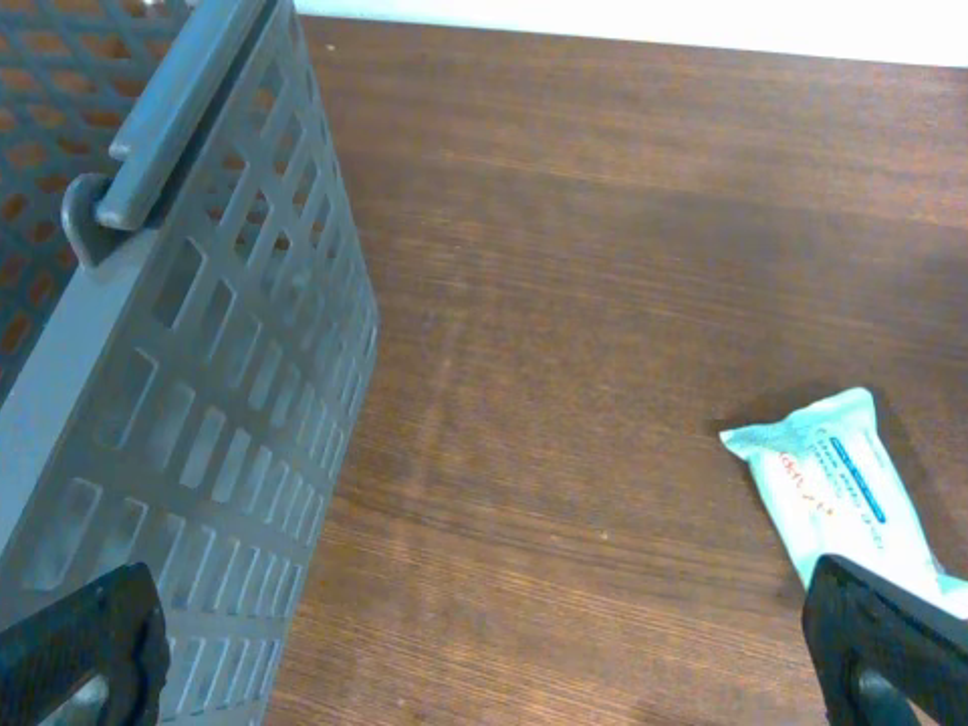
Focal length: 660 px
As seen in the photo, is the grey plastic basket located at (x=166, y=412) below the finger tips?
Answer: No.
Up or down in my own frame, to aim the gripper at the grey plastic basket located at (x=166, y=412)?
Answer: Down.
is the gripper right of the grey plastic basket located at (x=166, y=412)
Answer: yes
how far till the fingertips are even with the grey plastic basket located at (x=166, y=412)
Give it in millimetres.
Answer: 98 millimetres forward.
